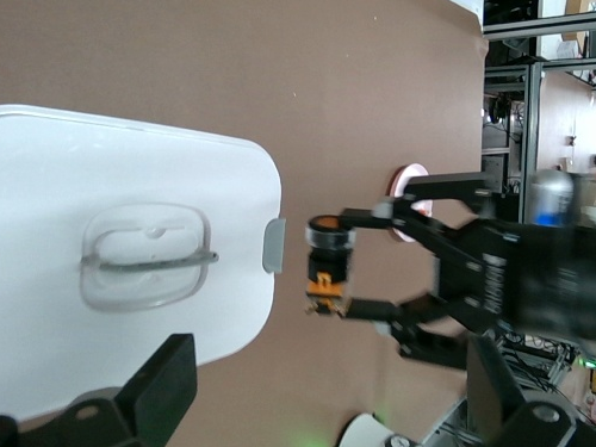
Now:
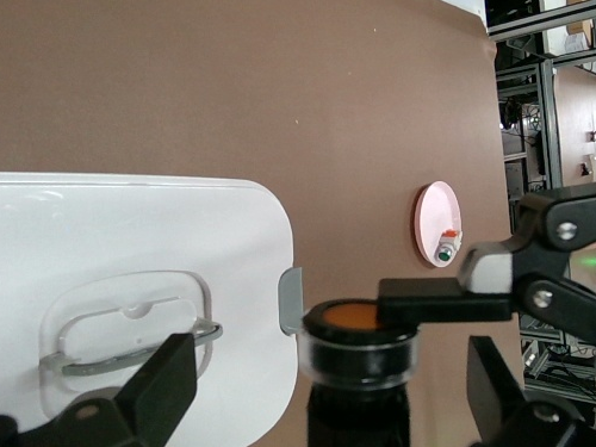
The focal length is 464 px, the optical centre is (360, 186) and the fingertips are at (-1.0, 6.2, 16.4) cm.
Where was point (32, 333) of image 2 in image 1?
[77, 238]
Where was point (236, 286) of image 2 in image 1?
[231, 226]
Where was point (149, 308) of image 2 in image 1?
[163, 232]
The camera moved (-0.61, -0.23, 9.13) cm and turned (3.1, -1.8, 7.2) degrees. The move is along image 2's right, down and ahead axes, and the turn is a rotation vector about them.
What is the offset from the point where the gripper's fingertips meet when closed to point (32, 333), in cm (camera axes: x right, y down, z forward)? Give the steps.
Same point in image 1: (77, 238)
Lens distortion: small
Corrected for the turn = (77, 238) rotated by (-3.1, 1.8, -7.2) degrees = (104, 296)
Disparity in x = 104 - 32 = 72 px
Pixels from centre = 104 - 360 = -256 px
Depth = (focal length × move right - pixels from centre × move ahead) / disparity = (464 × (-0.61) - (-256) × 9.13) / 72 = (-283.04 - (-2337.28)) / 72 = 2054.24 / 72 = 28.5 cm
Right of the camera ≈ -20.4 cm
Down from the camera ≈ 9.2 cm
From the fingertips = (right, down, depth) - fingertips = (-20.4, 9.2, 28.5) - (-1.0, 6.2, 16.4) = (-19.4, 3.0, 12.1) cm
Between the fingers? no
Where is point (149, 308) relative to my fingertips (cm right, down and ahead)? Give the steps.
Same point in image 1: (163, 232)
Lens distortion: small
Corrected for the turn = (163, 232) rotated by (-3.1, 1.8, -7.2) degrees = (187, 280)
Disparity in x = 187 - 149 = 38 px
Pixels from centre = 187 - 360 = -173 px
Depth = (focal length × move right - pixels from centre × move ahead) / disparity = (464 × (-0.61) - (-173) × 9.13) / 38 = (-283.04 - (-1579.49)) / 38 = 1296.45 / 38 = 34.1 cm
Right of the camera ≈ -15.7 cm
Down from the camera ≈ 9.1 cm
From the fingertips = (right, down, depth) - fingertips = (-15.7, 9.1, 34.1) - (-1.0, 6.2, 16.4) = (-14.7, 2.9, 17.7) cm
Between the fingers? no
